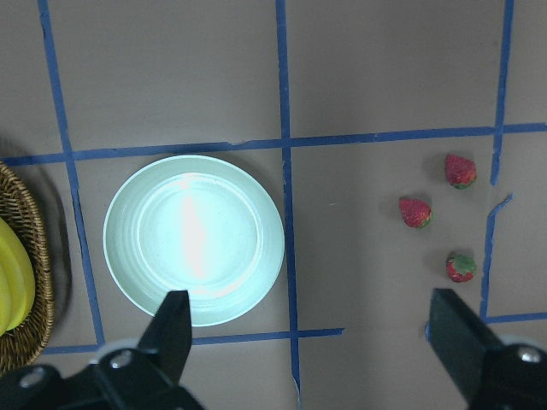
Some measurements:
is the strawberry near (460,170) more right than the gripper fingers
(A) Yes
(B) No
(A) Yes
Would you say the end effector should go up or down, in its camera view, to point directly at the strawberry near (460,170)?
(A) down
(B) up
(B) up
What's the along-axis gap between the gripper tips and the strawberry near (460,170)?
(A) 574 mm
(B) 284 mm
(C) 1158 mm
(B) 284 mm
